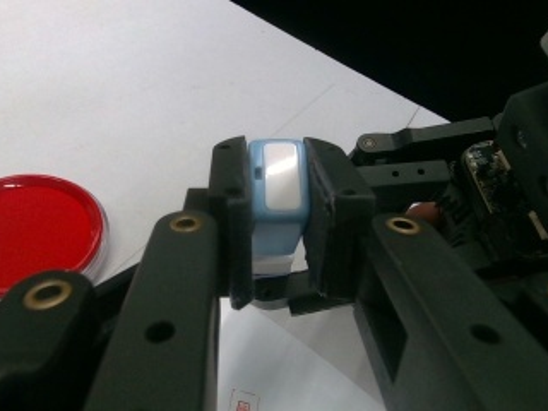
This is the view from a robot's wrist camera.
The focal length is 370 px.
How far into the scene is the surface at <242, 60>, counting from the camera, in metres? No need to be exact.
0.39
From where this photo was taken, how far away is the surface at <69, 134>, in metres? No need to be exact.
0.25
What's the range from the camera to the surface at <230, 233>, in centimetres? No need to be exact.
9
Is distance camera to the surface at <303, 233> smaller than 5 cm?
nope
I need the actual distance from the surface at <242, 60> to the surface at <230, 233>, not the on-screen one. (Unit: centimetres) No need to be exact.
35
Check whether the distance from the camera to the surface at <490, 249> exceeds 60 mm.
yep
